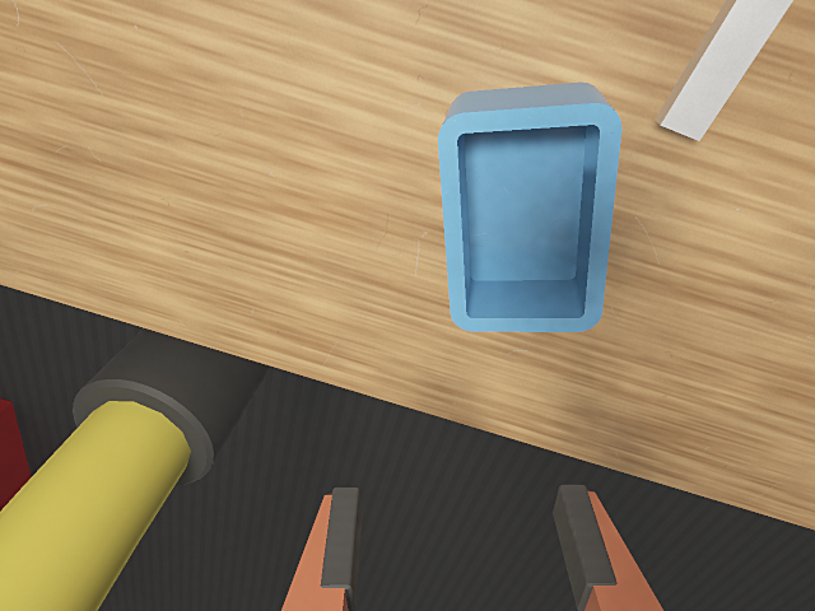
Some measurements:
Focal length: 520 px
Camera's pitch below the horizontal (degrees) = 56
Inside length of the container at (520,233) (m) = 0.074
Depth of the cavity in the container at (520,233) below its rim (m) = 0.031
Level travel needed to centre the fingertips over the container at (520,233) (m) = 0.027
